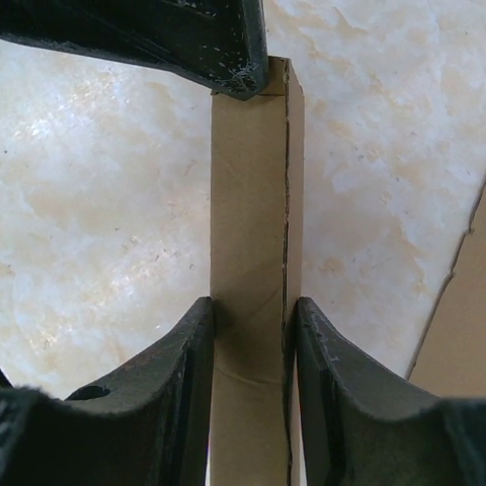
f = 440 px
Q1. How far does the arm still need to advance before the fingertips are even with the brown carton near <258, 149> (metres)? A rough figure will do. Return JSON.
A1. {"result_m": 0.04}

